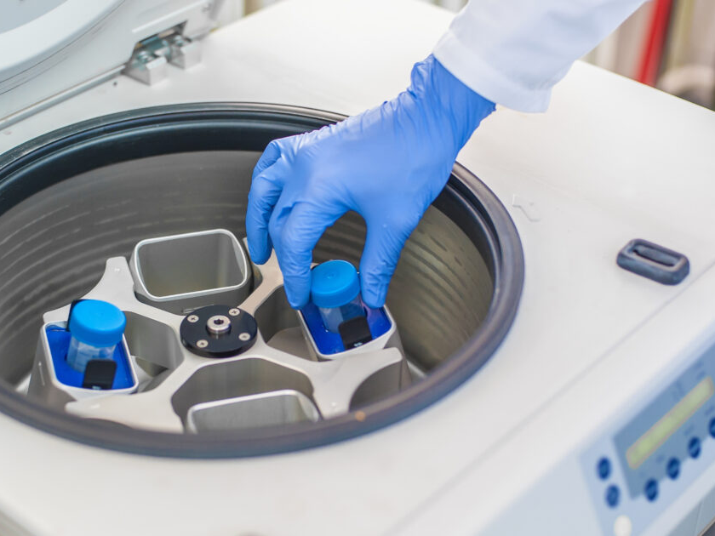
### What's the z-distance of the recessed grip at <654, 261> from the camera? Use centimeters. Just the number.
80.2

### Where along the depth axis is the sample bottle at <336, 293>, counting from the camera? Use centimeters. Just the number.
84.9

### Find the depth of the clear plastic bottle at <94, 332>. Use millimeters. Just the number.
788

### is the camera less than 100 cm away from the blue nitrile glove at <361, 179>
Yes.

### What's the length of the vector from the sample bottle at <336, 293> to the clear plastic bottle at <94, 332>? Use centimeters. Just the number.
15.4

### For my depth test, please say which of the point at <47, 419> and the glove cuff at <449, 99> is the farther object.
glove cuff at <449, 99>

